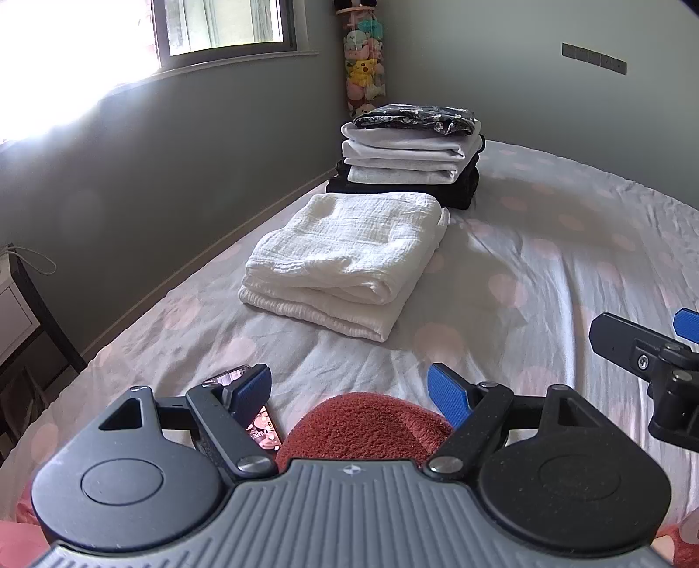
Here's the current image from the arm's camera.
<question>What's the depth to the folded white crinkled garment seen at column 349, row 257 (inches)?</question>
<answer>16.3 inches</answer>
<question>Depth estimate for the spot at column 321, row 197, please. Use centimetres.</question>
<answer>55.8 centimetres</answer>
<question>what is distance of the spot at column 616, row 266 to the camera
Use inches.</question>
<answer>19.7 inches</answer>
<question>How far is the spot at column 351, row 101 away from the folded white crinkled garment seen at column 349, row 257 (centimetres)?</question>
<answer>192.1 centimetres</answer>
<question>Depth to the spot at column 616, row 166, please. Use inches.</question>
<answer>54.9 inches</answer>
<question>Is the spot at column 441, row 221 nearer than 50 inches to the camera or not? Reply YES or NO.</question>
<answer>YES</answer>
